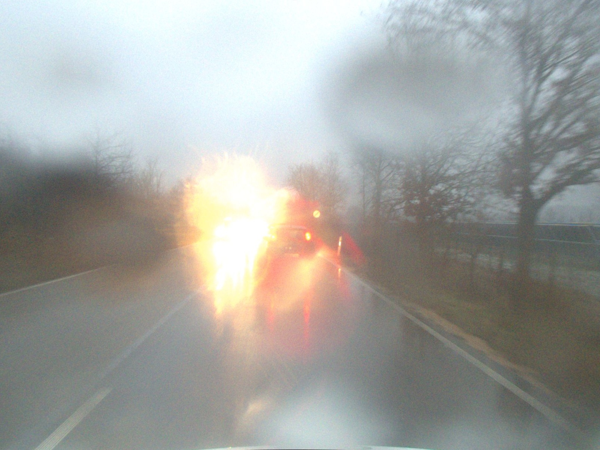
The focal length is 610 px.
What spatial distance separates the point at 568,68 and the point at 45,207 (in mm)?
21957

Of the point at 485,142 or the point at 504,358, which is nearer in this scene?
the point at 504,358

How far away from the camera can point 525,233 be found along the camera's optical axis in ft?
46.9

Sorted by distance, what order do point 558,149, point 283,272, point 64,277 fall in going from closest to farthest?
point 558,149
point 64,277
point 283,272

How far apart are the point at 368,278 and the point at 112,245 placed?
18075 millimetres

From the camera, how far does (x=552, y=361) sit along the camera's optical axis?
704 cm

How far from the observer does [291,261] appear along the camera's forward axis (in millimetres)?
19143

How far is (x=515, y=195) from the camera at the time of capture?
1469 centimetres

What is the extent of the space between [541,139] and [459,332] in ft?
21.7

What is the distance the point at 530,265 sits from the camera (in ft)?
46.9

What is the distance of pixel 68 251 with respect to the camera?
81.2 feet

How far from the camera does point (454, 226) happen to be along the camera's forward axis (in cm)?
2693

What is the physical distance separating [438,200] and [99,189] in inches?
789

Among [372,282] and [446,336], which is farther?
[372,282]

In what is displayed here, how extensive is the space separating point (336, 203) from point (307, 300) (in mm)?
33519

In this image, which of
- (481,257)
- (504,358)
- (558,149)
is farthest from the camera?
(481,257)

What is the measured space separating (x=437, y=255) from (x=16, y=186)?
18.1m

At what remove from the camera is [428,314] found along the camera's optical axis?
10792 millimetres

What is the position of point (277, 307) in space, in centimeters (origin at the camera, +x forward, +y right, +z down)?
(1914, -70, 249)

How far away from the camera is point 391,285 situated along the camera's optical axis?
1551cm

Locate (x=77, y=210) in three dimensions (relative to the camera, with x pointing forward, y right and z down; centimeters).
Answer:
(3069, -1133, -69)

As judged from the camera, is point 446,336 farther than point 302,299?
No

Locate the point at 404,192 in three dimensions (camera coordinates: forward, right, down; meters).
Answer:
(30.39, 5.22, -1.53)
